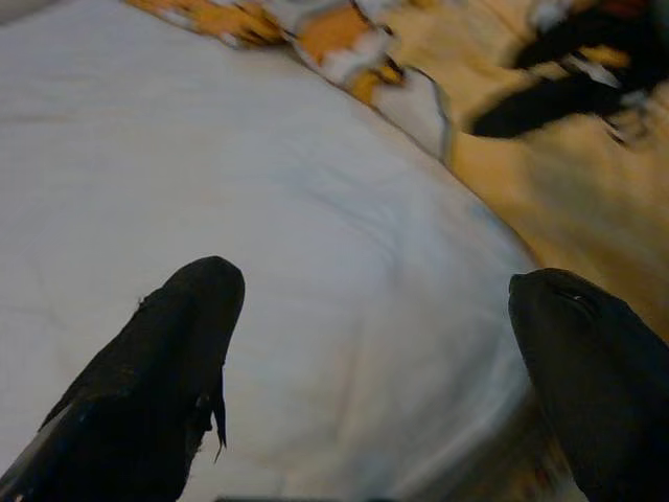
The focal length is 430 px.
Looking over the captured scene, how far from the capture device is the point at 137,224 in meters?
0.384

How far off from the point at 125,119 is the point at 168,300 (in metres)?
0.534

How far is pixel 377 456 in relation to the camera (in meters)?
0.275

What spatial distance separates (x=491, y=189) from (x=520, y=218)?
0.032 m

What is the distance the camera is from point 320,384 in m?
0.275

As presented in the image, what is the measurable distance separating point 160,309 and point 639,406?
7.7 centimetres

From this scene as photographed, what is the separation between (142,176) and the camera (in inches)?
17.14

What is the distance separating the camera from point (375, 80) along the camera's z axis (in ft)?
1.435

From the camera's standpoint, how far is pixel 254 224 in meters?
0.362

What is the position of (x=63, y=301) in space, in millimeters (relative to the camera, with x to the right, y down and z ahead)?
(-215, 39, 333)

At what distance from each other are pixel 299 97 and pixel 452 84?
0.598 ft

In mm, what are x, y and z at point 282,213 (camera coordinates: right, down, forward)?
(-47, -33, 367)

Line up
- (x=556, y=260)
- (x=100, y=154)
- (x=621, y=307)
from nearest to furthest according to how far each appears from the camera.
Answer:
(x=621, y=307) < (x=556, y=260) < (x=100, y=154)

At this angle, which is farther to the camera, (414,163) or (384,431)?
(414,163)

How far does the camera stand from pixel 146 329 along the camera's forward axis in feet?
0.226

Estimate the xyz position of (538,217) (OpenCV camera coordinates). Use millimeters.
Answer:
(160, -28, 339)

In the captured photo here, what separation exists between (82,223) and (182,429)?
39.4 cm

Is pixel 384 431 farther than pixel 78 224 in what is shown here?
No

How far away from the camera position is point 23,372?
29.2 centimetres

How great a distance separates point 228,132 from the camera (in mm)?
468

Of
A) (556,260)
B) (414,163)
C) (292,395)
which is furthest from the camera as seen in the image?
(414,163)

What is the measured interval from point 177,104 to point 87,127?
115 millimetres

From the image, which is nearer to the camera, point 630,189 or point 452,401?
point 452,401
